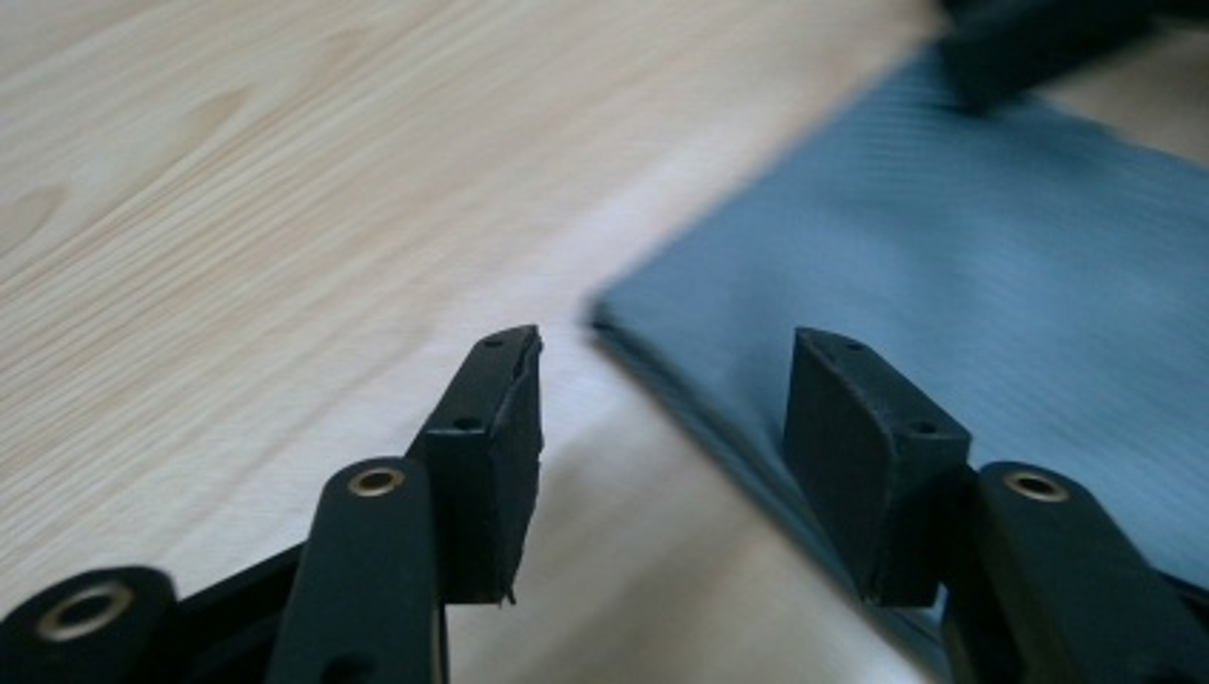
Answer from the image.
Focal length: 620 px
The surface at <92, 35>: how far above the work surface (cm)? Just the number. 0
